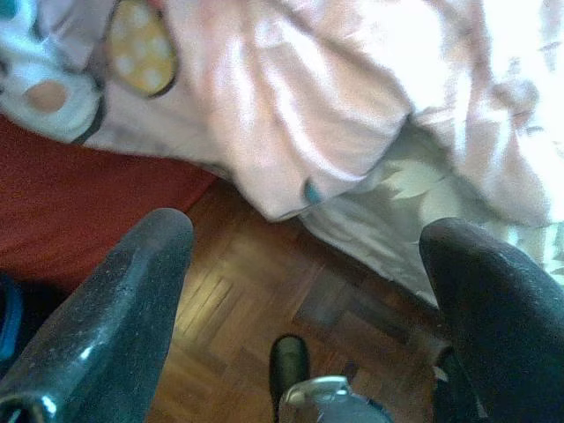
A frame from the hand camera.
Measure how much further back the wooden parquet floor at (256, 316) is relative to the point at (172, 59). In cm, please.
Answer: 39.2 centimeters
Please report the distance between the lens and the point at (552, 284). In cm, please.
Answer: 6.4 centimeters
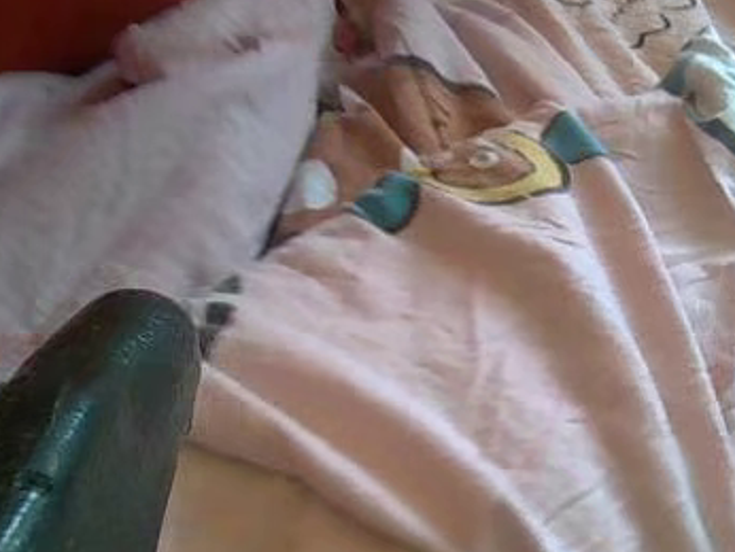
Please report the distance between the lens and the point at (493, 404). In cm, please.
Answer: 28.3 centimeters
